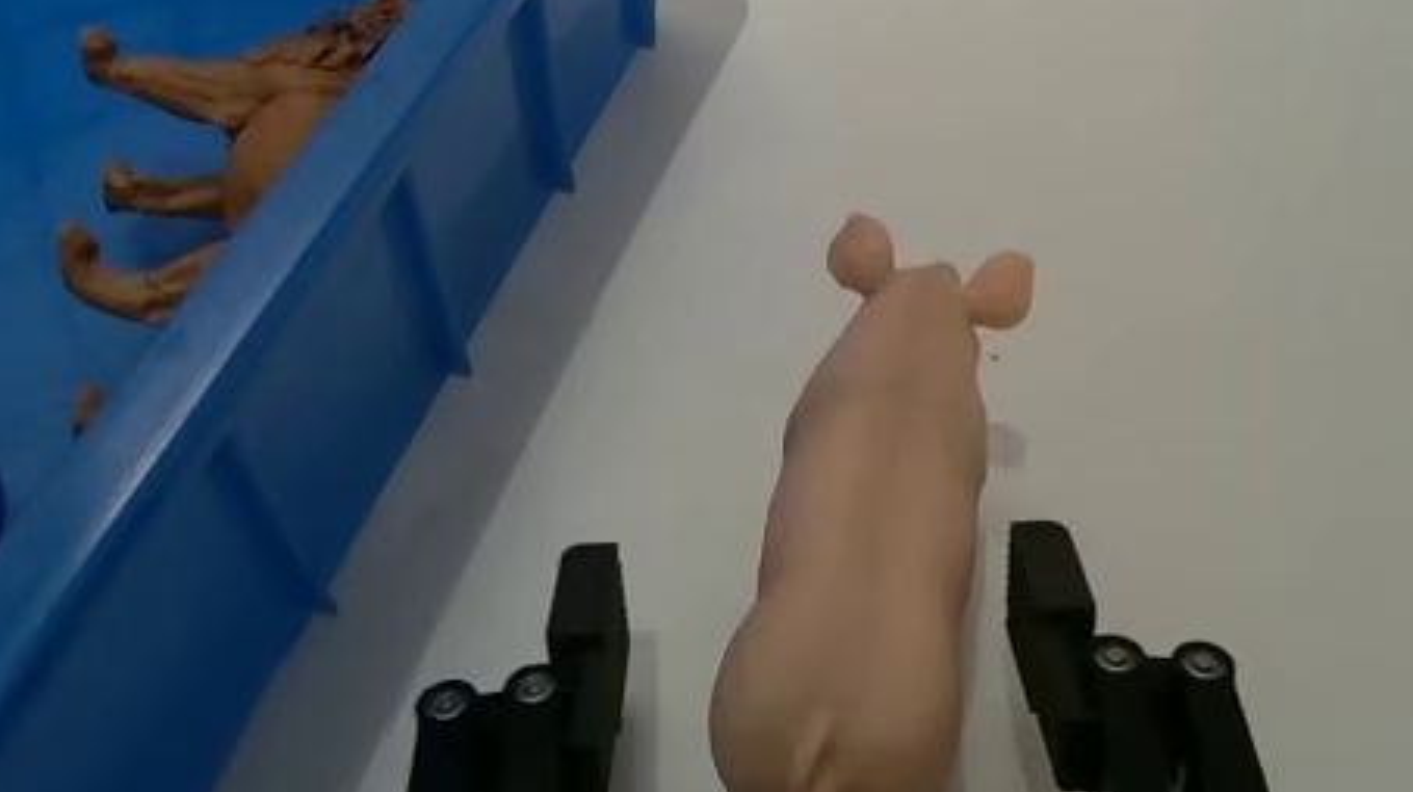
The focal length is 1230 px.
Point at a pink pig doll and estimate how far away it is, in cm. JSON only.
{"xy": [881, 487], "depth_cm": 15.6}
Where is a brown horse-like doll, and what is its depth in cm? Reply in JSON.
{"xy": [241, 113], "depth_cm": 22.0}
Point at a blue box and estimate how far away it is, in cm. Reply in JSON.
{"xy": [463, 35], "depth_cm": 17.2}
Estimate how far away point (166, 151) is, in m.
0.246
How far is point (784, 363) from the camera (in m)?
0.224
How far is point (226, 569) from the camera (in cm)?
15.6
